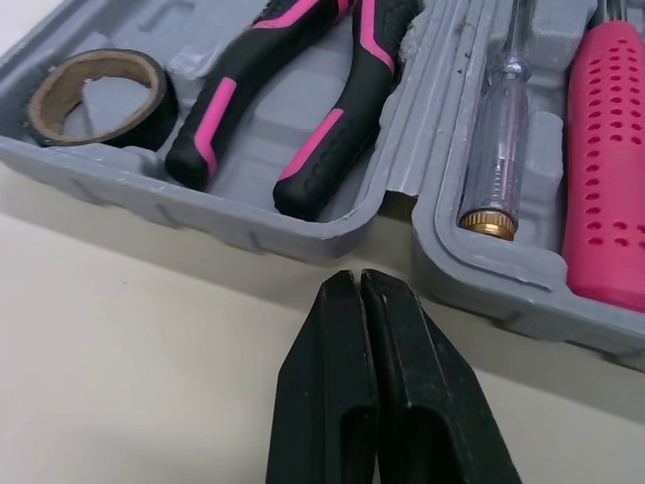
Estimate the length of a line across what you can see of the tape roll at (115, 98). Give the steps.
True span ≈ 4.2 cm
Edges: (33, 95), (177, 101)
Span in pixels = √((177 − 33)² + (101 − 95)²) = 144 px
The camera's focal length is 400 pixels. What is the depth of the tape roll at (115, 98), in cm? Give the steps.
Depth = focal length × true span ÷ span in pixels = 400 × 4.2 ÷ 144 = 11.7 cm
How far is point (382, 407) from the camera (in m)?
0.06
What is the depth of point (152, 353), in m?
0.10
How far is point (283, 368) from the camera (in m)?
0.07
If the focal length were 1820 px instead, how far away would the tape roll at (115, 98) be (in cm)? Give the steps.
Depth = focal length × true span ÷ span in pixels = 1820 × 4.2 ÷ 144 = 53.1 cm
